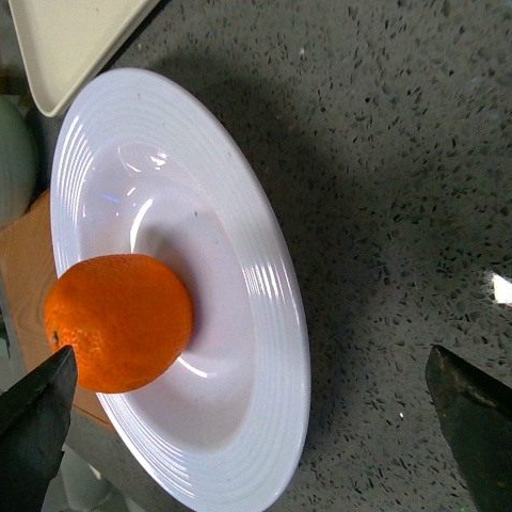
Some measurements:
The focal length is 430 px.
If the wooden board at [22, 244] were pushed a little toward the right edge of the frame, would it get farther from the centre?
No
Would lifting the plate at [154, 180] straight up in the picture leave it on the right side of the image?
No
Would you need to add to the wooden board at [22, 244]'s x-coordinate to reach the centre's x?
Yes
